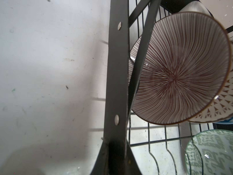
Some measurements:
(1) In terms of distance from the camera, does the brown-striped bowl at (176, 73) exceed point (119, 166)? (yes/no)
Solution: yes
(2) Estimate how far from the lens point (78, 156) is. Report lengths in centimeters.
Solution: Somewhere near 11.8 cm.
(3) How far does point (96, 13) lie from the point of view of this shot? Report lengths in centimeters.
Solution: Its depth is about 16.7 cm.
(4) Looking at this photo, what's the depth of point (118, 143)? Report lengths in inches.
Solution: That's 3.2 in.
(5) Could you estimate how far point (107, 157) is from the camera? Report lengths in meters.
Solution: Around 0.078 m.
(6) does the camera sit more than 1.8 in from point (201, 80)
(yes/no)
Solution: yes
